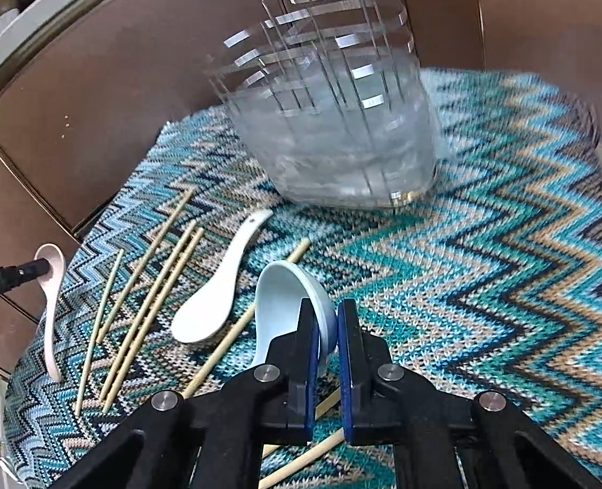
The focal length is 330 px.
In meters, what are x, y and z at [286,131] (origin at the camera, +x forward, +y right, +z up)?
(0.204, -0.010, 0.073)

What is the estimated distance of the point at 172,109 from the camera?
0.51m

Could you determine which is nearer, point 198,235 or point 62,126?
point 198,235

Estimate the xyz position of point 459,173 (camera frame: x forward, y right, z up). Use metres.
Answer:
(0.231, 0.123, 0.054)

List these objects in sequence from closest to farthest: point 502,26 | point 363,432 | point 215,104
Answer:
point 363,432 < point 215,104 < point 502,26

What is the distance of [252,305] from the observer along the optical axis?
22.5 centimetres

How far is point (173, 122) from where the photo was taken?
0.52 metres

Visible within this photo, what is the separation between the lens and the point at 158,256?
12.17 inches

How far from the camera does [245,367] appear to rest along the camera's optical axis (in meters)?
0.20

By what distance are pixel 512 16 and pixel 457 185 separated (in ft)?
2.64

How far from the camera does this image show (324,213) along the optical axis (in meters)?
0.26

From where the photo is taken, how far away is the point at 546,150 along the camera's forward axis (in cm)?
20.8

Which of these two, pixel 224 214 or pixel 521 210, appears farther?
pixel 224 214

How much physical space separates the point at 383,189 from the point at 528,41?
33.18 inches

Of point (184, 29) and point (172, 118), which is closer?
point (184, 29)

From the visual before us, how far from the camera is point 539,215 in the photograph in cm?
18.2

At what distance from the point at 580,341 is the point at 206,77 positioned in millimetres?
607

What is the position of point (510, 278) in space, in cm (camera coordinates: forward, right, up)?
(16.9, 12.5, -2.3)

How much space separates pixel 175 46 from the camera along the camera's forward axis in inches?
17.57

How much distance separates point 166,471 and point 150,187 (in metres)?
0.42

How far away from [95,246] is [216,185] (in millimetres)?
200

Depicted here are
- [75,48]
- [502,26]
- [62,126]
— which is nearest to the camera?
[75,48]

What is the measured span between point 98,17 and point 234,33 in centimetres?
24.2
